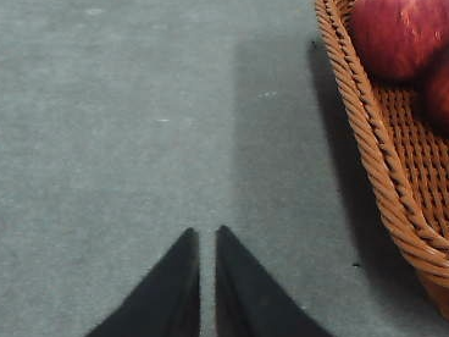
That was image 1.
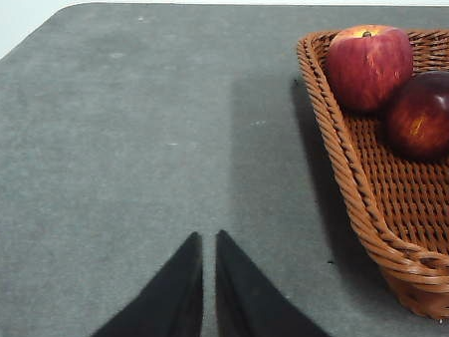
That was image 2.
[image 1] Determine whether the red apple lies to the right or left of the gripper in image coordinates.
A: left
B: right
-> B
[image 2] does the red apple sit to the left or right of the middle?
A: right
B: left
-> A
